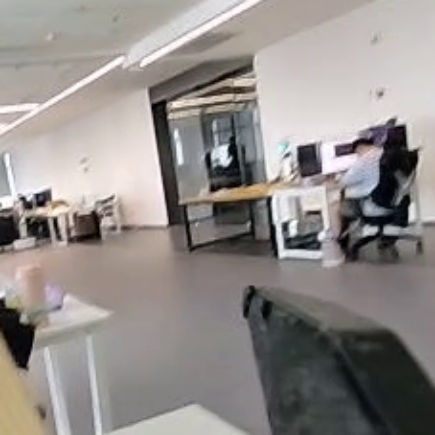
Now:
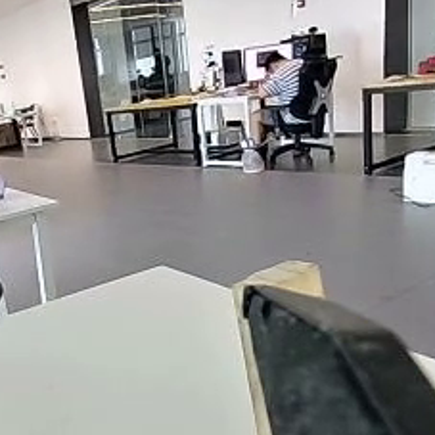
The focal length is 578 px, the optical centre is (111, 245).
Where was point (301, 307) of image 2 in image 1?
on the gripper
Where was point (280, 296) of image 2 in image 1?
on the gripper
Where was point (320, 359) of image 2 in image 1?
on the gripper
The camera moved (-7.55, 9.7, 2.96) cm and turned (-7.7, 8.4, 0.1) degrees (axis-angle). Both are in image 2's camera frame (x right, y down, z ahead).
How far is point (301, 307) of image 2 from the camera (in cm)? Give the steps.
Same point in image 1: it moves with the camera, so can't triangulate
Estimated depth ≈ 8.3 cm
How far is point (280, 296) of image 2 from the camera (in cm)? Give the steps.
Same point in image 1: it moves with the camera, so can't triangulate
Estimated depth ≈ 9.2 cm
